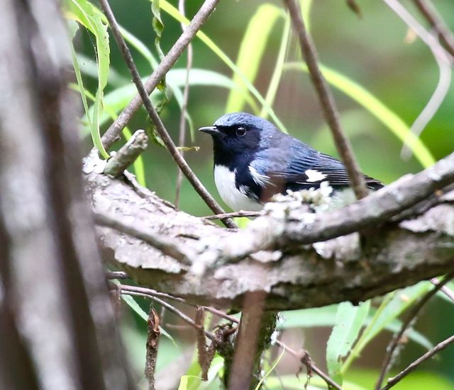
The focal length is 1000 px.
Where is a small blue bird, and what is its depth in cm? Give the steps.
Pixel: (268, 162)
Endpoints: (200, 129), (381, 186)
Apparent span = √((381 − 200)² + (186 − 129)²) = 190 px
Physical span ≈ 11.9 cm
Depth = focal length × physical span ÷ apparent span = 1000 × 11.9 ÷ 190 = 62.6 cm
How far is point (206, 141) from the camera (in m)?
0.813
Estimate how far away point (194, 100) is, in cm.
78.4
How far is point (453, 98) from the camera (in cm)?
75.3
